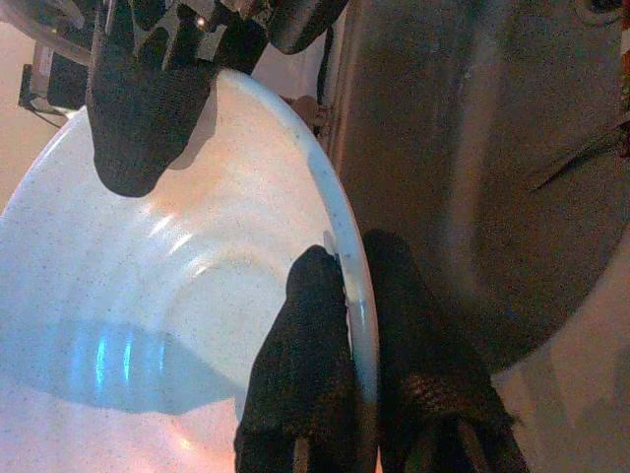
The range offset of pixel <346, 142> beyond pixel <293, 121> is 14.8 inches.
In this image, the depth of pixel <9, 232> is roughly 5.9 inches.
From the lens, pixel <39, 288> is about 6.2 inches away.
